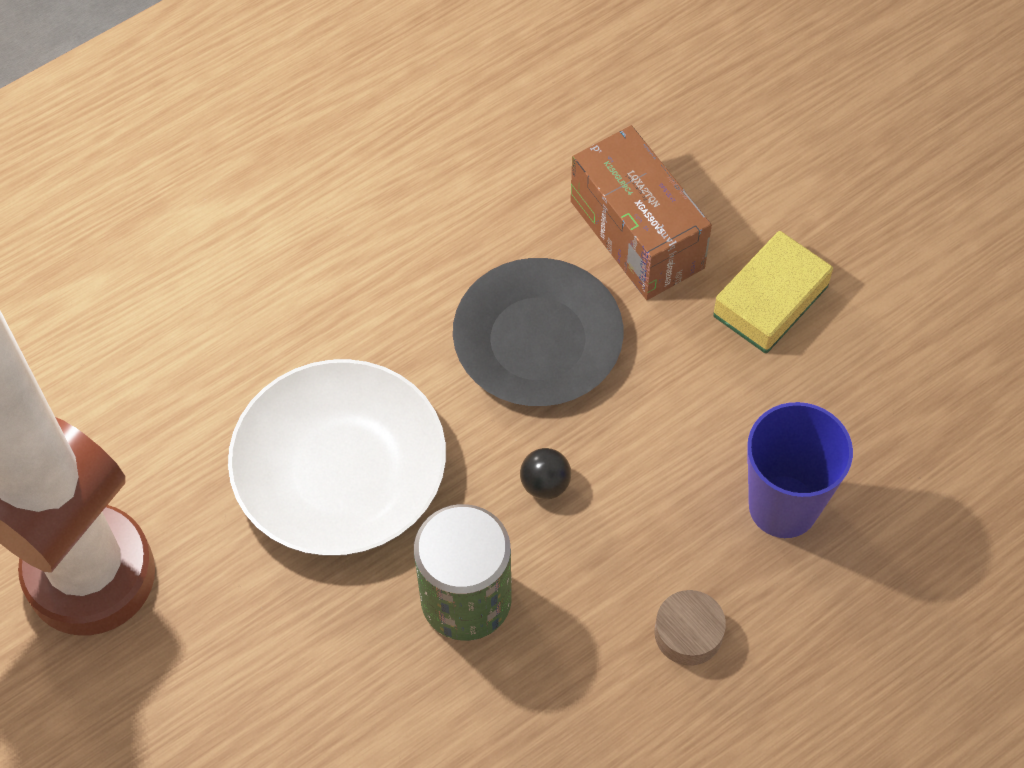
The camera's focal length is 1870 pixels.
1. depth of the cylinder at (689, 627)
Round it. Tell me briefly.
Roughly 1.5 m from the viewpoint.
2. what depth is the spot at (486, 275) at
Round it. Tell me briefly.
Looks like 1.6 m.
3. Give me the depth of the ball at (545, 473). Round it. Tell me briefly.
Its depth is about 1.5 m.
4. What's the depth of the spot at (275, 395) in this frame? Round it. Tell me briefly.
It's 1.6 m away.
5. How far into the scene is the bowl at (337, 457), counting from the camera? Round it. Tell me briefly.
Close to 1.6 m.
